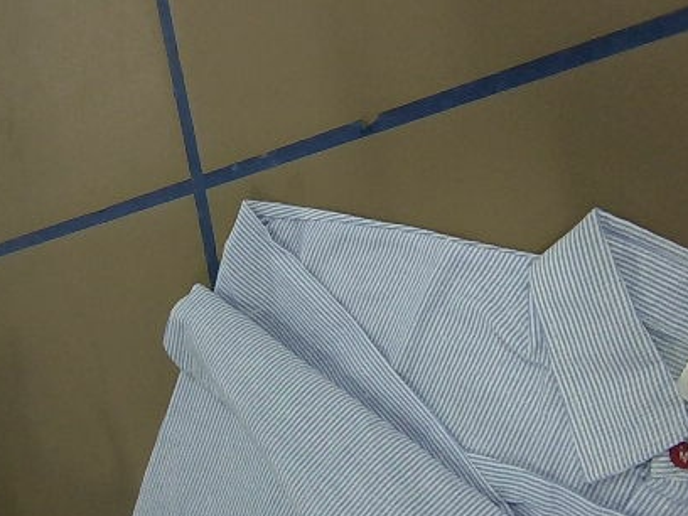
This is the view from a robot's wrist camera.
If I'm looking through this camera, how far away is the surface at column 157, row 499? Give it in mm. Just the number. 513
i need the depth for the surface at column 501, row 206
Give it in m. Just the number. 0.39
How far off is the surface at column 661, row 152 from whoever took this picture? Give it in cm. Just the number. 35
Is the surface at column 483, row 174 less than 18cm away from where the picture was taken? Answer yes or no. No
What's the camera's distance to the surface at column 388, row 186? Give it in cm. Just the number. 42
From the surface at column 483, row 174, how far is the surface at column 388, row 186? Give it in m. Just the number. 0.05
